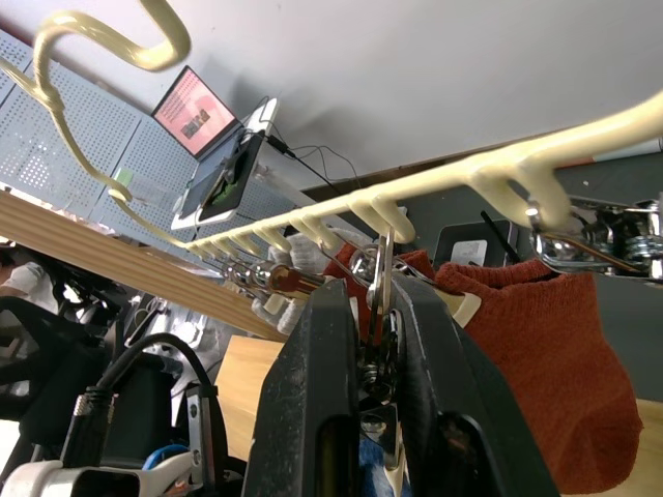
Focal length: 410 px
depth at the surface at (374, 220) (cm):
10
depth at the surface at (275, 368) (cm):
7
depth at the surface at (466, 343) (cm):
7
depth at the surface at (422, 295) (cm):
8
